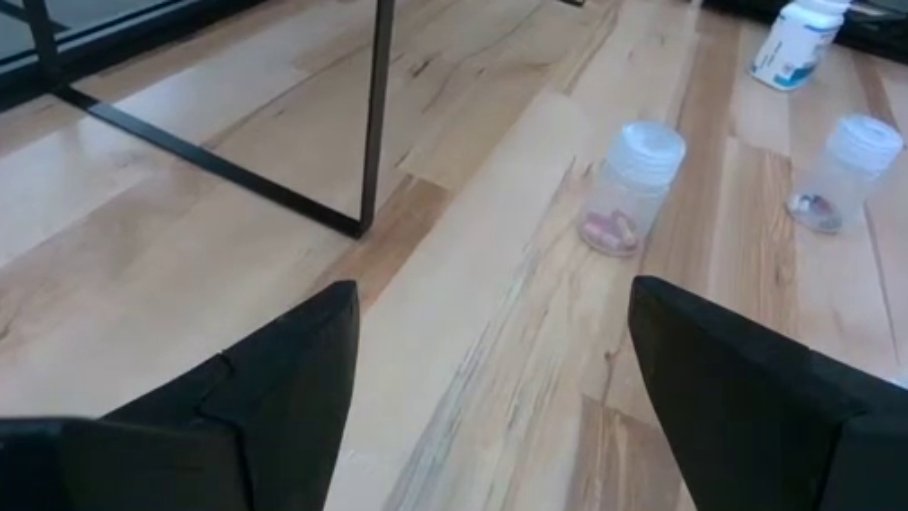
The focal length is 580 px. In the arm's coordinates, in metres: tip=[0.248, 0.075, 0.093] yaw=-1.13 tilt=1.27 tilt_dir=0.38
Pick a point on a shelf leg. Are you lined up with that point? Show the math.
Shelf leg: at (382, 54)
Going straight down, the gripper lands: below the picture
Gap right in the picture ~ -0.030 m
Gap up in the picture ~ 0.137 m
Picture right, in the arm's axes = (cos(yaw), sin(yaw)) = (cos(-1.13), sin(-1.13)) = (0.427, -0.904)
Picture up, in the arm's axes = (-sin(yaw), cos(yaw)) = (0.904, 0.427)
Move = gap right * picture right + gap up * picture up = -0.030 * (0.427, -0.904) + 0.137 * (0.904, 0.427) = (0.111, 0.086) m
Target = tip + move = (0.248, 0.075) + (0.111, 0.086) = (0.359, 0.161) m
Length of the move = sqrt(0.111**2 + 0.086**2) = 0.140 m
Lined up (within 0.02 m)? 0.140 >= 0.02, so no
